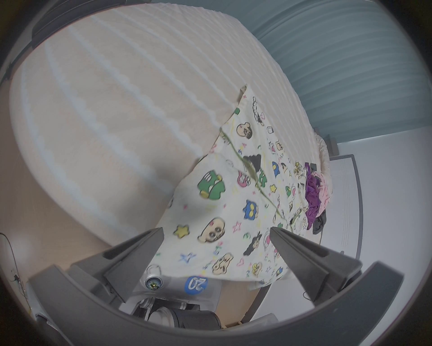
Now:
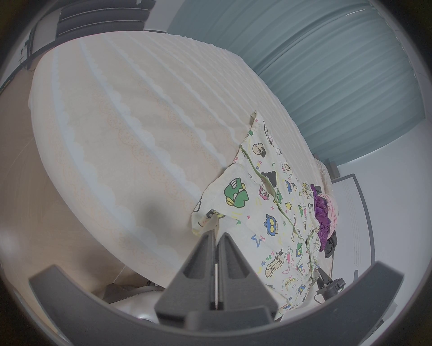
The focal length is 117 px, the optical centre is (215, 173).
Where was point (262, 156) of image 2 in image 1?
[248, 137]
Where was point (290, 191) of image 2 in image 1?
[277, 173]
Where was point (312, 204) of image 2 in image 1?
[303, 183]
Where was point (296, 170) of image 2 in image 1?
[290, 148]
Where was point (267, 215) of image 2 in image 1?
[247, 201]
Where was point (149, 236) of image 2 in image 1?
[131, 232]
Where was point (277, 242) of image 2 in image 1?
[255, 225]
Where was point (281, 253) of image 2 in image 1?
[259, 235]
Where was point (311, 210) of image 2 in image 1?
[301, 189]
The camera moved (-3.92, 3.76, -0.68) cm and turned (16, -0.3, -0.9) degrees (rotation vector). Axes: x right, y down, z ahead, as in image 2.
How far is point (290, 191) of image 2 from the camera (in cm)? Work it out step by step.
In image 1: (277, 173)
Lens distortion: too large to triangulate
Depth by eye ≈ 30.4 cm
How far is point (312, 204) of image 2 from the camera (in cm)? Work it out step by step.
In image 1: (303, 183)
Lens distortion: too large to triangulate
Depth by eye ≈ 45.3 cm
